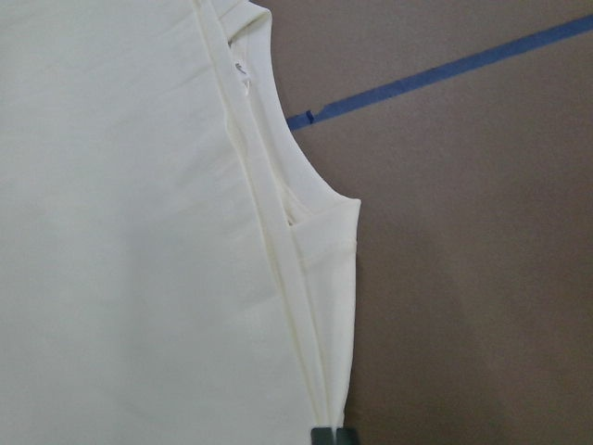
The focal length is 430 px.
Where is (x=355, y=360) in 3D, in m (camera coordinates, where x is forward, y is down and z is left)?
(0.202, 0.065, -0.027)

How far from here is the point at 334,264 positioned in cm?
21.0

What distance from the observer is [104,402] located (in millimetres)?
217

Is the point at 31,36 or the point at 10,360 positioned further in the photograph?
the point at 31,36

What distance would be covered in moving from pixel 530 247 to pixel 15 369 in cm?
27.7

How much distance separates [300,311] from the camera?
0.21 metres

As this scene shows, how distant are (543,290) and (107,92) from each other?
0.29 m

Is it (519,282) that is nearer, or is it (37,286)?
(519,282)

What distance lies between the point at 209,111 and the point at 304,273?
4.93 inches

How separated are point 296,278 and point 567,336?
12.4cm

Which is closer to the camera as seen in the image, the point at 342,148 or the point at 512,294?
the point at 512,294

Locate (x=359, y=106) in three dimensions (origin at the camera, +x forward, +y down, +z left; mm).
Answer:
(254, -68, -36)

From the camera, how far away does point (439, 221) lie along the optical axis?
0.22m

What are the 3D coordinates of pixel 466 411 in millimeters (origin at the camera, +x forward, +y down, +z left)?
(186, 82, -73)

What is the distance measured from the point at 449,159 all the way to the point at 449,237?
0.146 feet

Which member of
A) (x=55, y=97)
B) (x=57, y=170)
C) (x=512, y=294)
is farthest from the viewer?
(x=55, y=97)

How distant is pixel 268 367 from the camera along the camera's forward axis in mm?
204

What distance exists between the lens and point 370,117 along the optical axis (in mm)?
250

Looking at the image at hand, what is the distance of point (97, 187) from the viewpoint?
0.27m

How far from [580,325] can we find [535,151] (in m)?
0.09

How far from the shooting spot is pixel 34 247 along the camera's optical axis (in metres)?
0.26

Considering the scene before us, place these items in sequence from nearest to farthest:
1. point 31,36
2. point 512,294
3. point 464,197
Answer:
1. point 512,294
2. point 464,197
3. point 31,36

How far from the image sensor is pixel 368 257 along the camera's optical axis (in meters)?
0.22
